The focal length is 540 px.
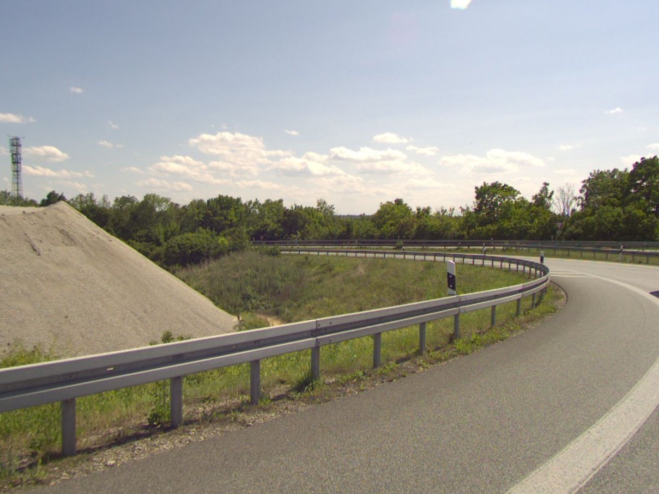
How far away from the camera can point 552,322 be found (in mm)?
11942

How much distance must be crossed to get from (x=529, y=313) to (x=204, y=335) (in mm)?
24434

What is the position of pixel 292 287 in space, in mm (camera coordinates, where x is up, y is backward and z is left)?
(-3782, -52025, 3643)

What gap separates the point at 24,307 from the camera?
26.4 metres

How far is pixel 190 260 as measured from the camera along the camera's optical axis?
72.0 m

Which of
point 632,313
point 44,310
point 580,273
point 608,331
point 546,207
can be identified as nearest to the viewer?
point 608,331

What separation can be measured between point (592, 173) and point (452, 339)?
7158 cm

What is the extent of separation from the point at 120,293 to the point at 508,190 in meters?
64.2

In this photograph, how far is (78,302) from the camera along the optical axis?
94.7ft

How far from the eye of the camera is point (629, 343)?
9180mm

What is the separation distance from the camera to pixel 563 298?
17.3 metres

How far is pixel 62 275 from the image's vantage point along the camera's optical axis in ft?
97.9

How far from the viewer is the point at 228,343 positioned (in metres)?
34.6

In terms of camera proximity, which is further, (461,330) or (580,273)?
(580,273)

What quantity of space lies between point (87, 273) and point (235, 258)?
30.0m

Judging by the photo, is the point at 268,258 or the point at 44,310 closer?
the point at 44,310

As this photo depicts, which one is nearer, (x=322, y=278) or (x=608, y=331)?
(x=608, y=331)

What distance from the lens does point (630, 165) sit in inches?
2804

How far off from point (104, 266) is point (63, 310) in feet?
20.4

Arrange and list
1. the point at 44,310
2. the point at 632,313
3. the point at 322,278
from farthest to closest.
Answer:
the point at 322,278 > the point at 44,310 > the point at 632,313

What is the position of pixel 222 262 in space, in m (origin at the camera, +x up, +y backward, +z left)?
(-1.65, -59.99, 12.15)

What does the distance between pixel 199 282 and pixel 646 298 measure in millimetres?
44810

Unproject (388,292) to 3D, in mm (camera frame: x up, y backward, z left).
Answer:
(-3203, -40305, -4215)
